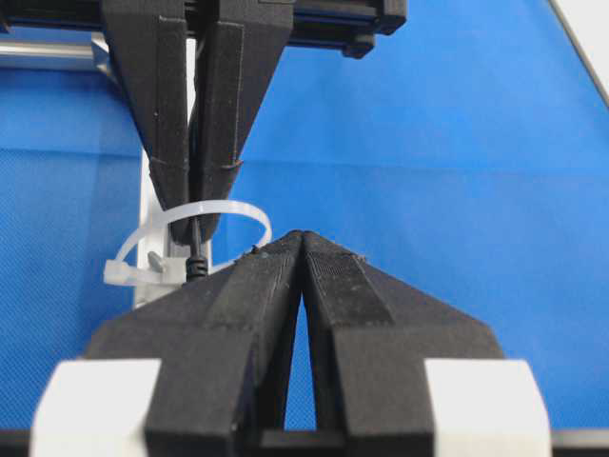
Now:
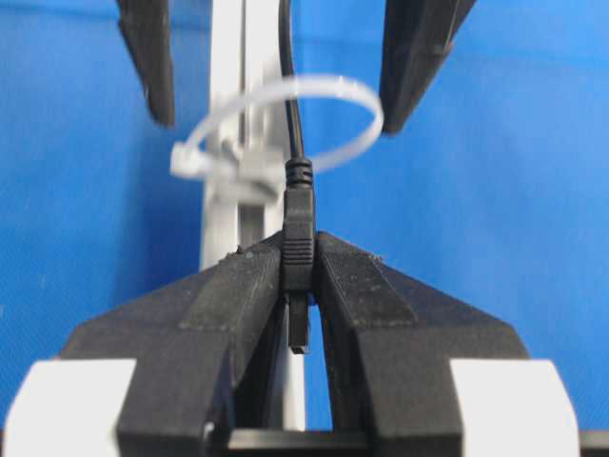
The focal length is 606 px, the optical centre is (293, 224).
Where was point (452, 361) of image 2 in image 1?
on the gripper
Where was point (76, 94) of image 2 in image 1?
[26, 219]
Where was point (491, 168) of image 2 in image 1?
[388, 258]
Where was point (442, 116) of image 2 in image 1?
[344, 218]
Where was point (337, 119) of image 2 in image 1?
[254, 226]
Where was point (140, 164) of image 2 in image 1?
[82, 275]
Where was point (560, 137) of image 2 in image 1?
[448, 229]
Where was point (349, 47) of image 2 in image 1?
[264, 164]
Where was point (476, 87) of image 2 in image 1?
[373, 191]
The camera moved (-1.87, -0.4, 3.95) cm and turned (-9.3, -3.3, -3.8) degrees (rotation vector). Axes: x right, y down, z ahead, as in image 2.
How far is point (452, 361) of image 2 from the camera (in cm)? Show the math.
Same point in image 1: it moves with the camera, so can't triangulate
Depth by eye ≈ 6.9 cm
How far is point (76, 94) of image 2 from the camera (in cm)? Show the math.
Same point in image 1: (26, 219)
Lens distortion: small
With the camera's turn undone = (26, 219) rotated by (9.3, 3.3, 3.8) degrees = (67, 104)
Parallax in y = 104 − 94 = 10 px
Pixels from centre = 104 − 224 = -120 px
Depth = (focal length × move down − pixels from centre × move ahead) ÷ parallax = (606 × (-0.4) − (-120) × 3.95) ÷ 10 = (-242.4 − (-474)) ÷ 10 = 231.6 ÷ 10 = 23.2 cm
